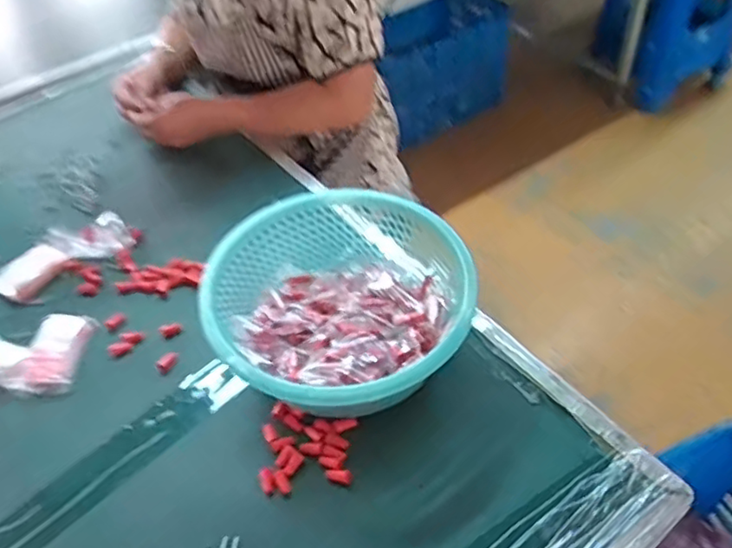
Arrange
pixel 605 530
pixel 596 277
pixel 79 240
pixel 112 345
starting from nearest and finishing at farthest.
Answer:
pixel 605 530, pixel 112 345, pixel 79 240, pixel 596 277

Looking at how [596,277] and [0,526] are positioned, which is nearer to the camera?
[0,526]

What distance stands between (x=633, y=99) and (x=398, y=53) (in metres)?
0.971

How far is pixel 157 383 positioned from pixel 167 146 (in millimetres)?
453

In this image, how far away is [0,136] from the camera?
3.632ft

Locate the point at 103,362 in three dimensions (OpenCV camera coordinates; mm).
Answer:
(-302, 103, 729)

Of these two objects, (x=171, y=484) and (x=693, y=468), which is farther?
(x=693, y=468)

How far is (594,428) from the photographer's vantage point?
0.607 meters

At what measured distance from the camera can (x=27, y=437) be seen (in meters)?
0.673

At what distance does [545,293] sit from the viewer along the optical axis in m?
1.695

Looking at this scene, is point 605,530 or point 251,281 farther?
point 251,281

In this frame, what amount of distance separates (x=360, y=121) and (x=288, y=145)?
0.145 meters

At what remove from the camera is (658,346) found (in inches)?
64.66

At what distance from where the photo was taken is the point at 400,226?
0.728 m

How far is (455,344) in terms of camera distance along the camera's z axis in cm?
59.6

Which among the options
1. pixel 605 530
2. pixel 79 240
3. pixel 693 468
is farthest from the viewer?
pixel 693 468

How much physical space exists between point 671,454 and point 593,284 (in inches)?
24.73

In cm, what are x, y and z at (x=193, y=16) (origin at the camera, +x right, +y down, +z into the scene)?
(-27.5, -41.2, 104.0)

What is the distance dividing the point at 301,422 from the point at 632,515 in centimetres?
32.9

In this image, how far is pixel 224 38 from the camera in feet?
3.294

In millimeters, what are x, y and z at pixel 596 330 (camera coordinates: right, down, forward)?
(626, 153, 1672)

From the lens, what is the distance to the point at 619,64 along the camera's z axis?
219.2cm

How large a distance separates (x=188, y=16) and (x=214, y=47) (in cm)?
6.6
